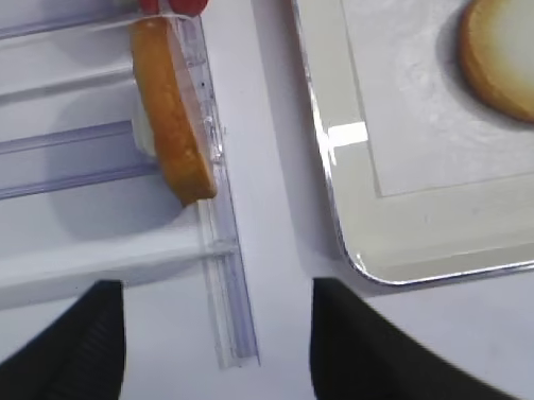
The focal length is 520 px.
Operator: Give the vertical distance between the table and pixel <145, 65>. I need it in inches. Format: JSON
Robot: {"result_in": 3.8}
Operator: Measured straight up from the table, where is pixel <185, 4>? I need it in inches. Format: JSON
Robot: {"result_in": 1.8}
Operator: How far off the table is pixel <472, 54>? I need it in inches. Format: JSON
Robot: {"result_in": 0.7}
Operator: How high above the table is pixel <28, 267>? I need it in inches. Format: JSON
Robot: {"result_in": 0.0}
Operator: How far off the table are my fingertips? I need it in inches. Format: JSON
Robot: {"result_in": 7.5}
